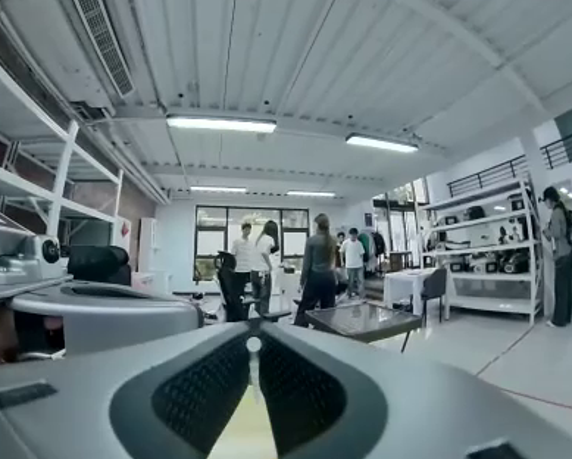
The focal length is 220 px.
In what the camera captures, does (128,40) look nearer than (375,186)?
Yes

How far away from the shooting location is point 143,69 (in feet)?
4.917

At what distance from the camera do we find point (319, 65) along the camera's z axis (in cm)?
176.1

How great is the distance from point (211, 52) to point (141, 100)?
1.062 m

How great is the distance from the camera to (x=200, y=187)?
4080 mm

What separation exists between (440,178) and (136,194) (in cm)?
616.3

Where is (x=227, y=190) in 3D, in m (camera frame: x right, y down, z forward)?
(-1.168, -0.773, 4.255)

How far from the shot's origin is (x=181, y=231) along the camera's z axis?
4.227 m

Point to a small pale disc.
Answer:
[252, 344]

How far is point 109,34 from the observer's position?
91.0 cm

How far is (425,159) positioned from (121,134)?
16.418 ft

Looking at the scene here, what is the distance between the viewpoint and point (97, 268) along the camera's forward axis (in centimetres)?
94.9

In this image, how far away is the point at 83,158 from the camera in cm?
118.8

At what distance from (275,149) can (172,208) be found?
249.6cm

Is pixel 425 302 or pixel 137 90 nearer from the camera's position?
pixel 137 90

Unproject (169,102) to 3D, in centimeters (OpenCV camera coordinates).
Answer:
(-126.8, -140.8, 201.4)

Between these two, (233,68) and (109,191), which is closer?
(233,68)

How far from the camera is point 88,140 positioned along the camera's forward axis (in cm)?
191.9
